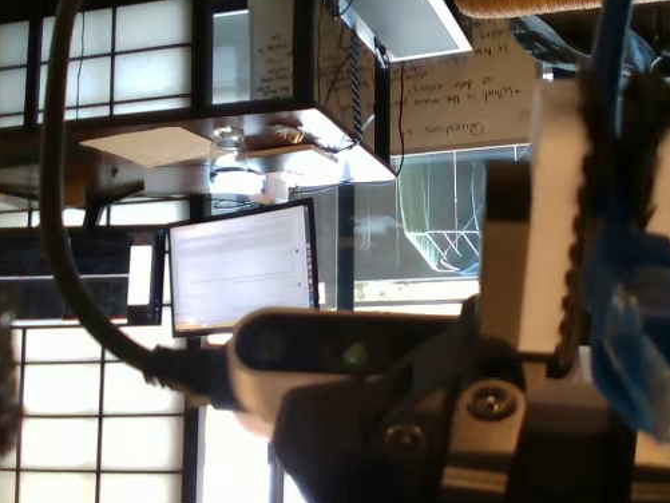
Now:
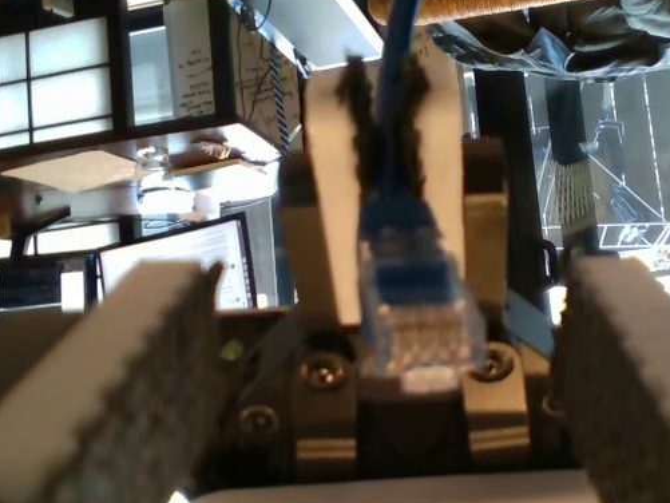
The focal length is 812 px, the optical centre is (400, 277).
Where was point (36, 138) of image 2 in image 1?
[116, 111]
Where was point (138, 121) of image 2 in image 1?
[216, 101]
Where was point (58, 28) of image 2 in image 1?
[144, 6]
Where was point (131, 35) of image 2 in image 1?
[215, 16]
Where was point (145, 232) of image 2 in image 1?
[214, 211]
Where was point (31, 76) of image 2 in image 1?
[115, 51]
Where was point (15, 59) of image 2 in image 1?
[101, 33]
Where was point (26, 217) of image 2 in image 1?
[100, 188]
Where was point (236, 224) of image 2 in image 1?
[303, 209]
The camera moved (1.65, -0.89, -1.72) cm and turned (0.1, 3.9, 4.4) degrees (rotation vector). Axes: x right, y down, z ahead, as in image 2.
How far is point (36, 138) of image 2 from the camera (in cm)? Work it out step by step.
In image 1: (116, 111)
Lens distortion: small
Corrected for the turn = (116, 111) rotated by (-0.1, -3.9, -4.4) degrees = (40, 133)
Parallax in y = 133 - 138 = -5 px, too small to triangulate
Depth by eye ~ 253.6 cm
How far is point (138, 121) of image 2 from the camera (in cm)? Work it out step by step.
In image 1: (216, 101)
Lens distortion: small
Corrected for the turn = (216, 101) rotated by (-0.1, -3.9, -4.4) degrees = (144, 116)
Parallax in x = 144 - 138 = 6 px, too small to triangulate
Depth by eye ~ 264.6 cm
